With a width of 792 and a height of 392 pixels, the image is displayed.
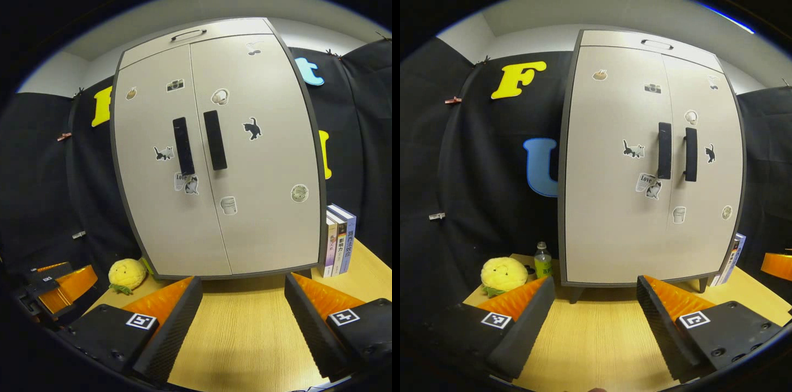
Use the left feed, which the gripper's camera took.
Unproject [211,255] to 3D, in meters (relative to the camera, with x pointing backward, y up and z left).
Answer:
(-0.447, -0.183, -0.035)

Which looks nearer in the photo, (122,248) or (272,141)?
(272,141)

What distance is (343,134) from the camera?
0.660 meters

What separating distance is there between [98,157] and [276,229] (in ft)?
2.994

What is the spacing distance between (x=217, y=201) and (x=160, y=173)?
0.520ft

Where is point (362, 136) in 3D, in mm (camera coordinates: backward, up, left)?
(-625, 436, -947)

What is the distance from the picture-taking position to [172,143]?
402mm

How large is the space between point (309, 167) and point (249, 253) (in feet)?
0.927

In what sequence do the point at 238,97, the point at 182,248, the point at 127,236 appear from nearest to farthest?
the point at 238,97, the point at 182,248, the point at 127,236

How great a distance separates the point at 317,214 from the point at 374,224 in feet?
2.696

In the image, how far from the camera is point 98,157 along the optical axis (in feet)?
2.701

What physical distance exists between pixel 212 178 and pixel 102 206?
75.0cm

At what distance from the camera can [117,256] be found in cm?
92.3

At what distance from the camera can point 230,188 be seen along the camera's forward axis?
386 millimetres

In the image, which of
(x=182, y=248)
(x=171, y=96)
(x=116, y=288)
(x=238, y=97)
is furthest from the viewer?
(x=116, y=288)

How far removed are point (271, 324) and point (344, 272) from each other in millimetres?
347

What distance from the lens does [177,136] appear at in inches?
14.53

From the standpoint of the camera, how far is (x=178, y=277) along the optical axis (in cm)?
49.4

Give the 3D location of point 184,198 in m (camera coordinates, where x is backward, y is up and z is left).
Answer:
(-0.426, -0.007, 0.030)

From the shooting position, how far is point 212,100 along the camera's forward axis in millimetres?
348

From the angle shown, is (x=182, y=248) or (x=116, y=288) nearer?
(x=182, y=248)

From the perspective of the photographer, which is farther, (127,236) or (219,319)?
(127,236)

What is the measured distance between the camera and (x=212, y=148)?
0.359 metres
